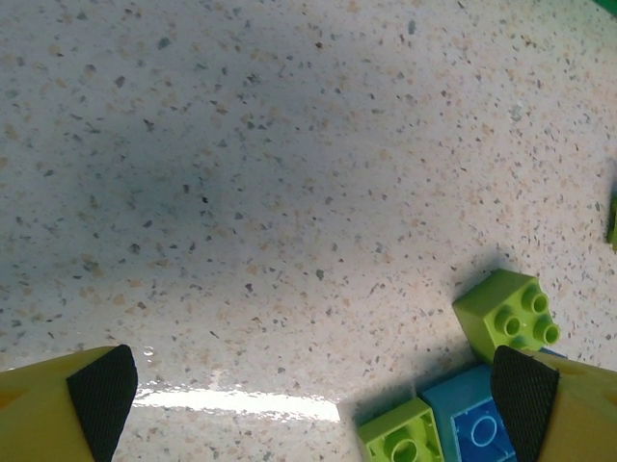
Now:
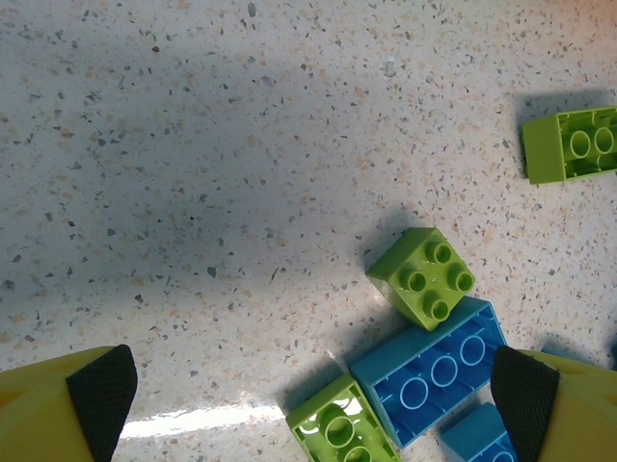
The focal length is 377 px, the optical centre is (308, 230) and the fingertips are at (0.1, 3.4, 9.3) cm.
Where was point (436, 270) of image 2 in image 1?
[526, 318]
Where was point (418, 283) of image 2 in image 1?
[511, 327]
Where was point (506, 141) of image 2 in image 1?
[598, 205]
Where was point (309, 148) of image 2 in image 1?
[432, 174]
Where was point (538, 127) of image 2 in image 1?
out of view
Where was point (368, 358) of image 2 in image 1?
[441, 387]
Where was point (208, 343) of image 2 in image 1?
[301, 343]
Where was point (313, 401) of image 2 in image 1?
[386, 420]
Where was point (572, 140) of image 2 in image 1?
out of view
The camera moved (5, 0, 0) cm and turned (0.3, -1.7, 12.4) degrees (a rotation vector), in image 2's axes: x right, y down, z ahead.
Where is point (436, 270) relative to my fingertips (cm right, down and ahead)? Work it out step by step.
Match in image 1: (526, 318)
Lens distortion: small
With the camera's turn undone = (526, 318) rotated by (-0.3, 1.7, -12.4) degrees = (556, 271)
Shift in x = 556 - 436 = 120 px
Pixels from centre = 556 - 308 = 248 px
Depth = (focal length * move right - pixels from centre * move ahead) / shift = (377 * 5 - 248 * 0) / 120 = (1885 - 0) / 120 = 1885 / 120 = 15.7 cm
Right of the camera = (x - centre x) * depth / focal length = (436 - 308) * 15.7 / 377 = 5.3 cm
Down from the camera = (y - centre y) * depth / focal length = (270 - 230) * 15.7 / 377 = 1.7 cm
Offset = (right, down, depth) - fingertips = (5.3, 1.7, 15.7) - (0.1, 3.4, 9.3) = (5.2, -1.7, 6.4) cm
If I closed now, would that point be between the fingertips? no
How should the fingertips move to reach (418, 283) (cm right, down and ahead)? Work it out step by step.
Match in image 1: (511, 327)
Lens distortion: small
With the camera's turn undone = (511, 327) rotated by (-0.3, 1.7, -12.4) degrees = (543, 283)
Shift in x = 543 - 418 = 125 px
Pixels from centre = 543 - 308 = 235 px
Depth = (focal length * move right - pixels from centre * move ahead) / shift = (377 * 5 - 235 * 0) / 125 = (1885 - 0) / 125 = 1885 / 125 = 15.1 cm
Right of the camera = (x - centre x) * depth / focal length = (418 - 308) * 15.1 / 377 = 4.4 cm
Down from the camera = (y - centre y) * depth / focal length = (283 - 230) * 15.1 / 377 = 2.1 cm
Offset = (right, down, depth) - fingertips = (4.4, 2.1, 15.1) - (0.1, 3.4, 9.3) = (4.3, -1.3, 5.8) cm
If I closed now, would that point be between the fingertips? no
